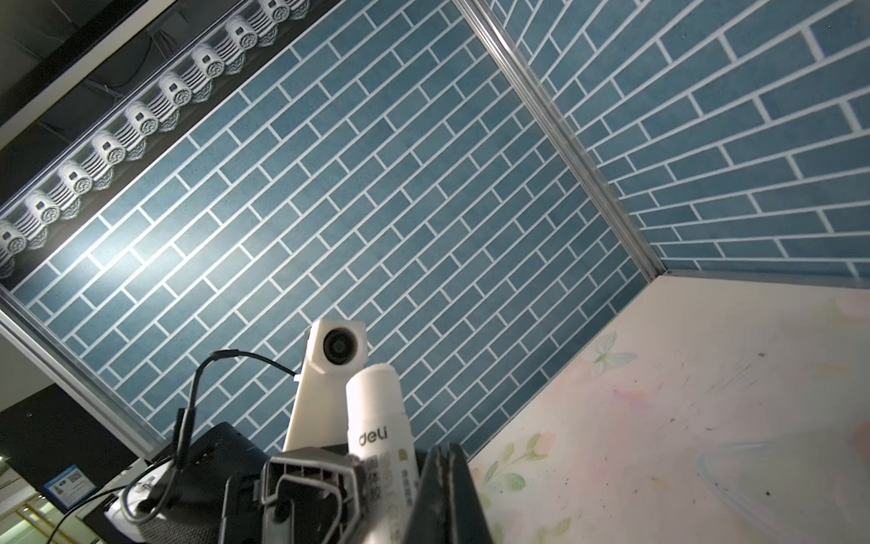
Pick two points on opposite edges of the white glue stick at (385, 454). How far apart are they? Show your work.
Physical size ≈ 2.0 cm
Edges: (360, 458), (414, 450)
Size in pixels = √((414 − 360)² + (458 − 450)²) = 55 px
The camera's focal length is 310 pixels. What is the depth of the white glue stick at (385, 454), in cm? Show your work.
Distance from the camera = focal length × physical size / size in pixels = 310 × 2.0 / 55 = 11.3 cm
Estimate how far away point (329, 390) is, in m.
0.193
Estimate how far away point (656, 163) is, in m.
0.538
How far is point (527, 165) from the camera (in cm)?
67.7
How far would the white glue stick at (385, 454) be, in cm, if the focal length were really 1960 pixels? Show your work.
Distance from the camera = focal length × physical size / size in pixels = 1960 × 2.0 / 55 = 71.3 cm
